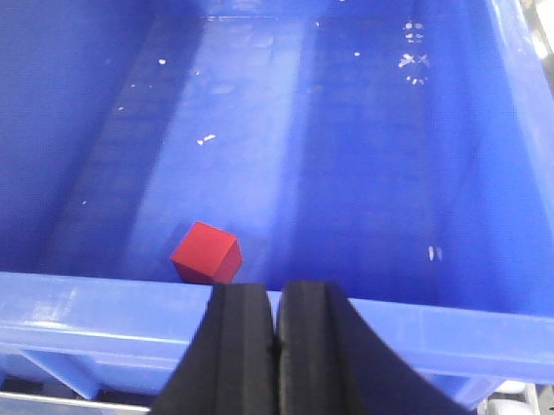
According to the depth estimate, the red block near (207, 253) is 0.335 metres from the camera.
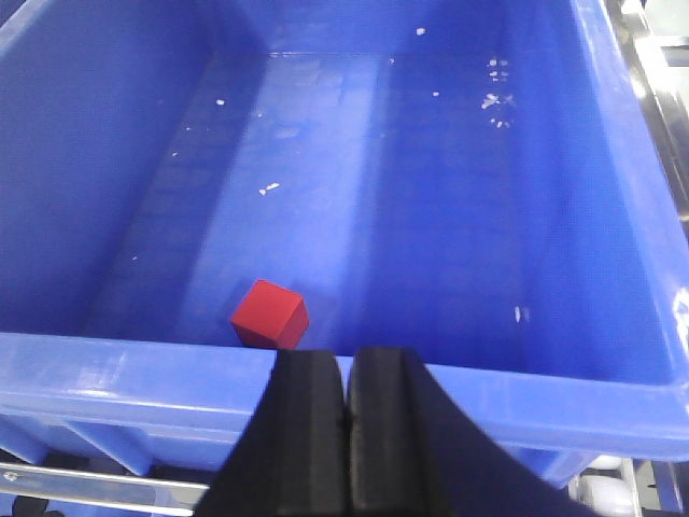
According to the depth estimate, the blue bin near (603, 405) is 0.159 metres from the camera.
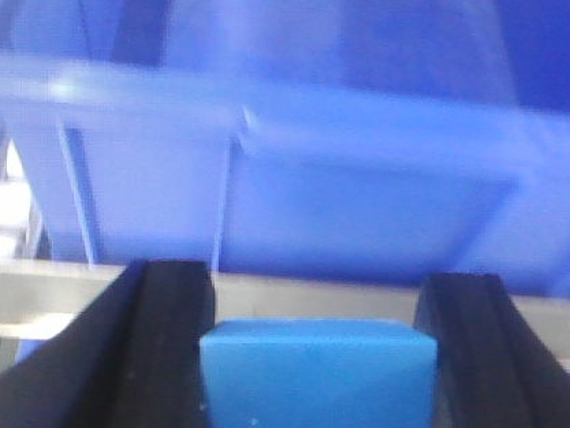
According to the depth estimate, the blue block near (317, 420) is 0.100 metres from the camera.
